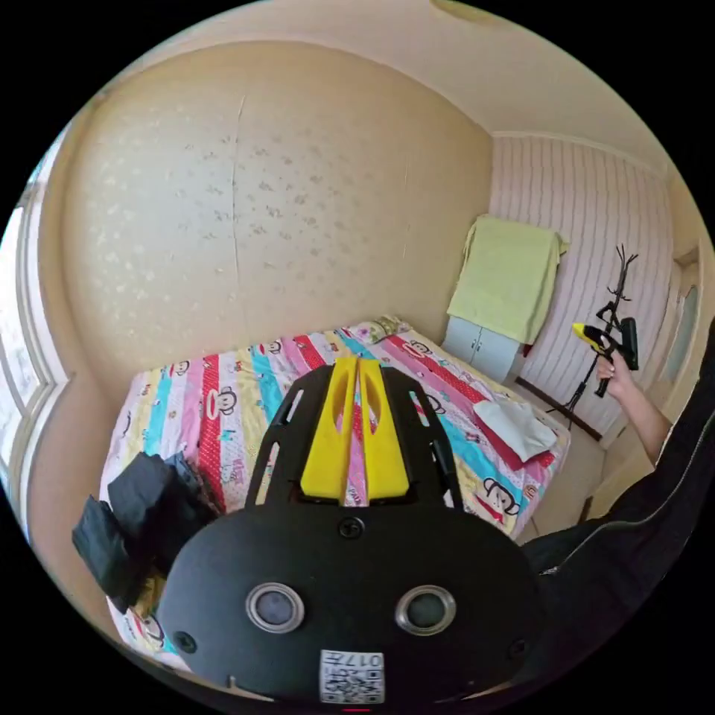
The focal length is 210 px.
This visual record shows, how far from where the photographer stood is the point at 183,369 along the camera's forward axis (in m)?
1.233

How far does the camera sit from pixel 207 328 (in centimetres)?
131.4

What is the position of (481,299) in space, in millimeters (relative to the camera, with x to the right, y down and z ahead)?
(1431, -759, 2222)

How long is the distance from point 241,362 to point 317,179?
1.480 metres

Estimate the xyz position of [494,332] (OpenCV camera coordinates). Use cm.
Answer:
(157.5, -36.0, 219.2)

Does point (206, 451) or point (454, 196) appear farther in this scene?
point (454, 196)

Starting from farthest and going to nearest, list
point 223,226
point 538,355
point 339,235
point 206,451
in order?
point 538,355, point 339,235, point 223,226, point 206,451

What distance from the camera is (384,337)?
1808mm

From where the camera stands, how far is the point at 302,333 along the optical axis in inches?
69.64

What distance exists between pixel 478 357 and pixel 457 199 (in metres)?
1.931

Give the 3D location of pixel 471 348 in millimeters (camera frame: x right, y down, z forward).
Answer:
(1399, -179, 2492)

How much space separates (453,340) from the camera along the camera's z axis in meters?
2.675

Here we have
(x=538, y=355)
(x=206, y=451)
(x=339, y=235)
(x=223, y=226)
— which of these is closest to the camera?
(x=206, y=451)

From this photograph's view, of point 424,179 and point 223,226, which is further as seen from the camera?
point 424,179

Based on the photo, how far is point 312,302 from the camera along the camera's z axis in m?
1.685

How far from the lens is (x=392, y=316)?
85.36 inches

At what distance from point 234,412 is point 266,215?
1.305m

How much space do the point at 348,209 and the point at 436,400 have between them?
5.201ft

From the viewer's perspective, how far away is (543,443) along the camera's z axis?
0.773m

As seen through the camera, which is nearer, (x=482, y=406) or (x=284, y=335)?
(x=482, y=406)

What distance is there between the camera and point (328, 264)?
158.7cm

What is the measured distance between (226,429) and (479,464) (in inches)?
49.16

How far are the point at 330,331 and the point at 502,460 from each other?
1.635 metres
